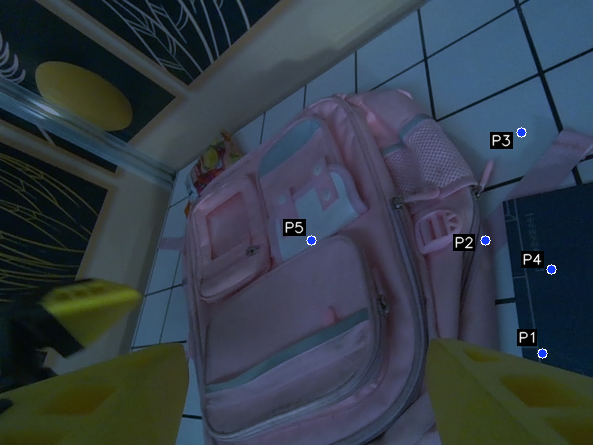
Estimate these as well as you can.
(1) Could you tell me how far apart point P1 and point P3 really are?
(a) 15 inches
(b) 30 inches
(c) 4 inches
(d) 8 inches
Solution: d
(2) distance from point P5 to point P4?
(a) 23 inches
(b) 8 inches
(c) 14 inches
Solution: b
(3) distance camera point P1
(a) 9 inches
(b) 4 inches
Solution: a
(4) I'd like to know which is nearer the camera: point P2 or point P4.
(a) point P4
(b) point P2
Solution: a
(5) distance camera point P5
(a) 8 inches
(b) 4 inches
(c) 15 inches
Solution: c
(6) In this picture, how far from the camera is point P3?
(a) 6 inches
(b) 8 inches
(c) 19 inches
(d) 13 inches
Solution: d
